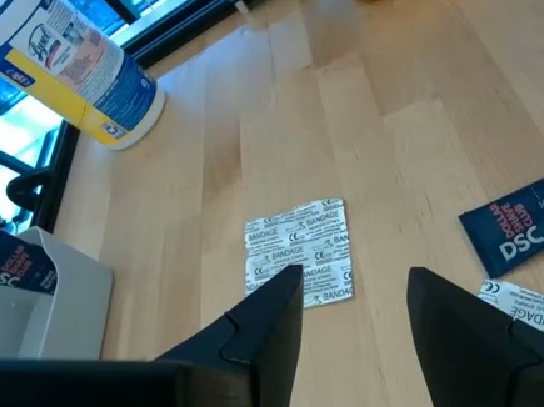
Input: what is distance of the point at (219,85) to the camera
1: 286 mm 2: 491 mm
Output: 2: 491 mm
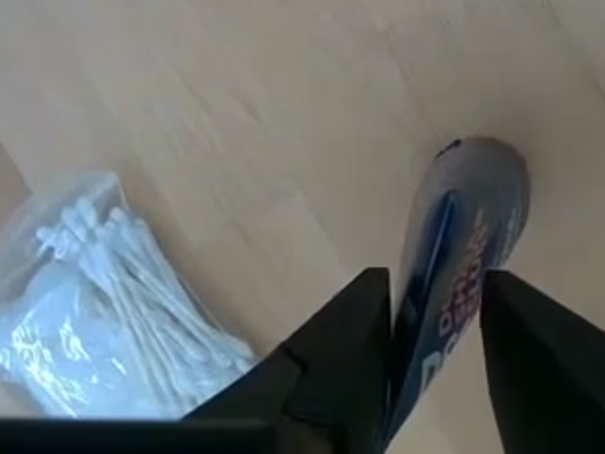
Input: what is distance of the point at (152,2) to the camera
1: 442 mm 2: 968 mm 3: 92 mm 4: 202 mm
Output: 4: 202 mm
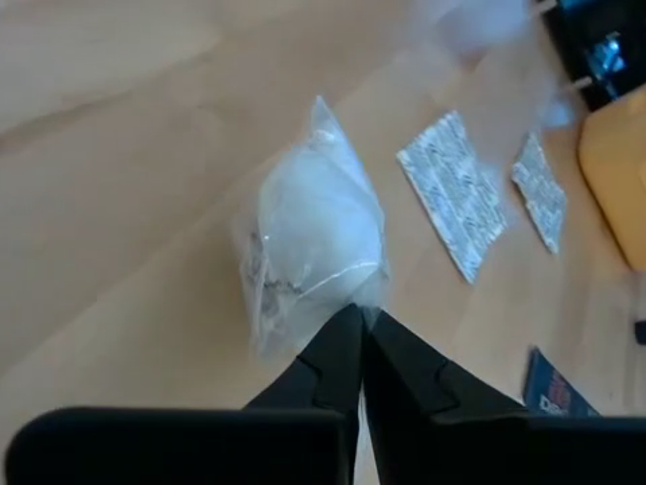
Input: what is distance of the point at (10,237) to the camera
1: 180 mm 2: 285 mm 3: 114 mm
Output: 3: 114 mm
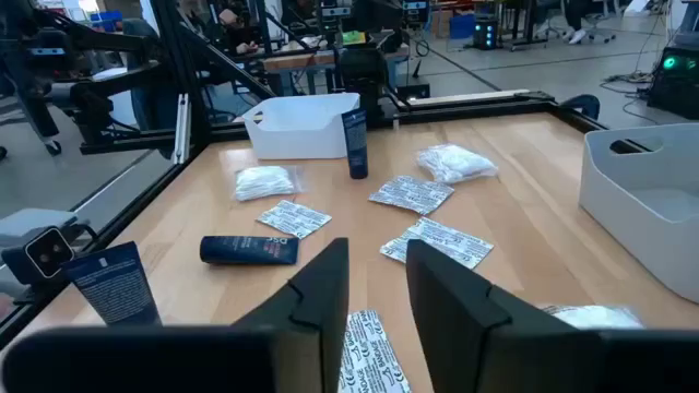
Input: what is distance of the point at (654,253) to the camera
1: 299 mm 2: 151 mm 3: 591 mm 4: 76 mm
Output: 1: 299 mm
